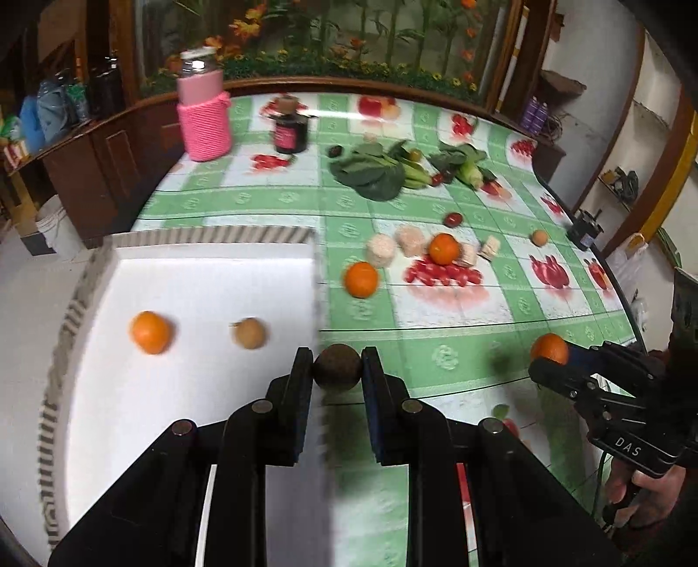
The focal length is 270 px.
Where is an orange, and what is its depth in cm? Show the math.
Pixel: (360, 276)
Endpoints: (361, 261), (361, 298)
Size in the image = 298 - 261 = 37 px
Real size ~ 3.0 cm
Distance from the camera = focal length * real size / size in the image = 270 * 3.0 / 37 = 21.9 cm
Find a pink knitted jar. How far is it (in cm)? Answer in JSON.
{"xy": [204, 124], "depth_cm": 30.8}
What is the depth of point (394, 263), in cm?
26.4
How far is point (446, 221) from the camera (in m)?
0.30
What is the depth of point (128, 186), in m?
1.02
